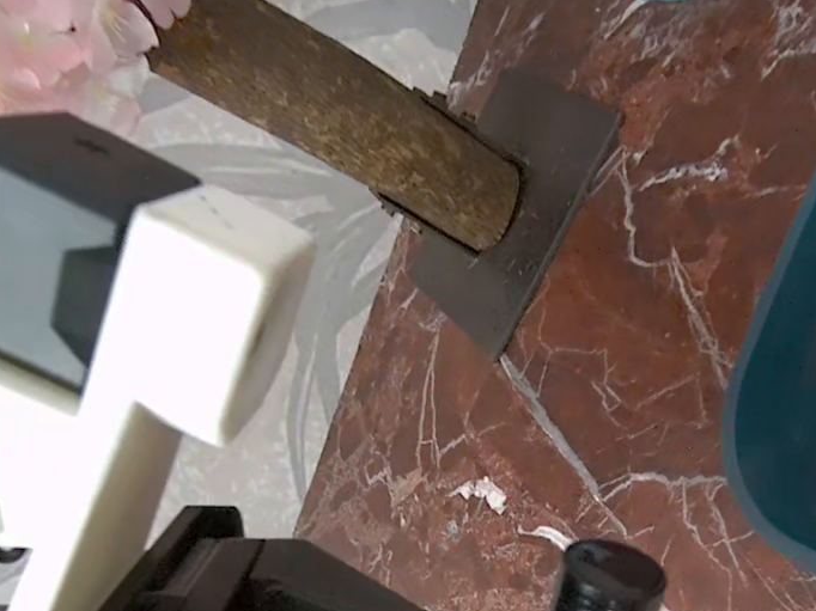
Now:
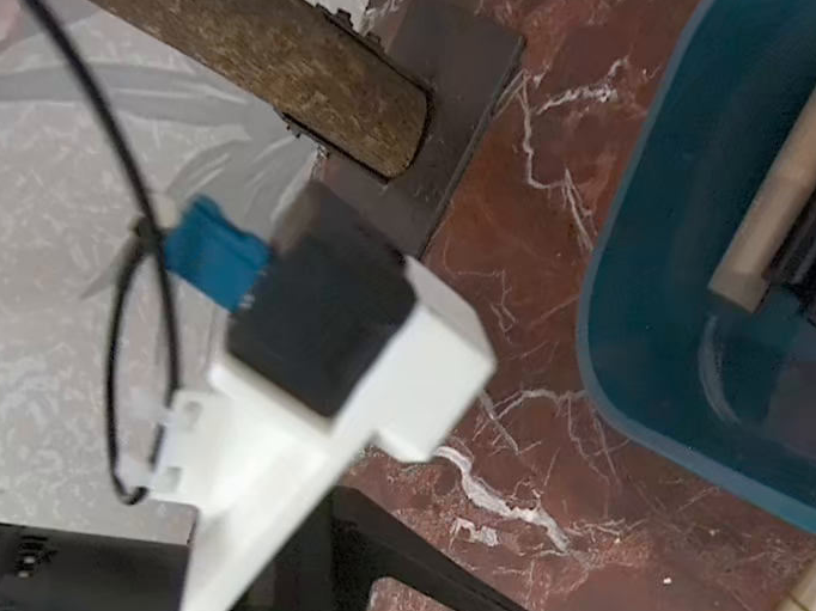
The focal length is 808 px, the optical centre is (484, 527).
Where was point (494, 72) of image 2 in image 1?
[590, 147]
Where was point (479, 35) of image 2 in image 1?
[572, 110]
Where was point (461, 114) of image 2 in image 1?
[554, 189]
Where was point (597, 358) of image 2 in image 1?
[739, 462]
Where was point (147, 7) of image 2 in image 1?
[256, 101]
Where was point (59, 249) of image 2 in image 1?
hidden
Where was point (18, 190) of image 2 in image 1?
hidden
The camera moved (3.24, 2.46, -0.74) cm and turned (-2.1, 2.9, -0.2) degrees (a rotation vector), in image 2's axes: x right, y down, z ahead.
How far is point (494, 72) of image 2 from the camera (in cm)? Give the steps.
Match in image 1: (590, 147)
Lens distortion: small, but non-square pixels can throw off triangulation
Depth: about 45.9 cm
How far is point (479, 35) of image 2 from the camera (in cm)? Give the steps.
Match in image 1: (572, 110)
Lens distortion: small, but non-square pixels can throw off triangulation
Depth: about 47.7 cm
